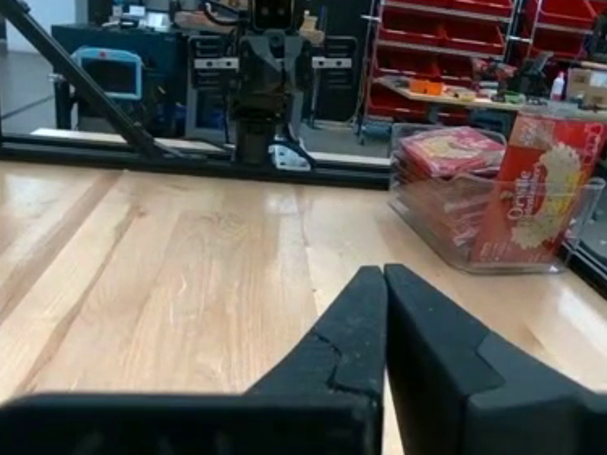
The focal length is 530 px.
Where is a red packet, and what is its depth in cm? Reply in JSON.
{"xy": [557, 144], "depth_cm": 49.6}
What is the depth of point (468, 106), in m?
3.08
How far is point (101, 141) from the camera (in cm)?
75.7
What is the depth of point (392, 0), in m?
4.00
